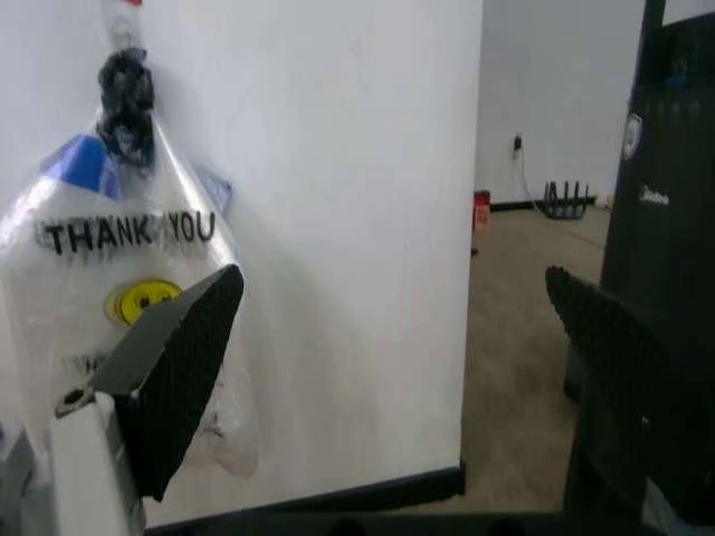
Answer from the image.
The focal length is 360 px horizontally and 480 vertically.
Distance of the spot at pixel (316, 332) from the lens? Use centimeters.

62.0 cm

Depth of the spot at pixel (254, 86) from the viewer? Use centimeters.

52.4 cm

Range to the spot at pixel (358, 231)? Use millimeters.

596 mm

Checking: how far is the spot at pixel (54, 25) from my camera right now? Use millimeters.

466 mm

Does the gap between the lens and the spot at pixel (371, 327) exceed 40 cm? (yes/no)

yes

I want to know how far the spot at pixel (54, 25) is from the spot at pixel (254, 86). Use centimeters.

25.1 cm

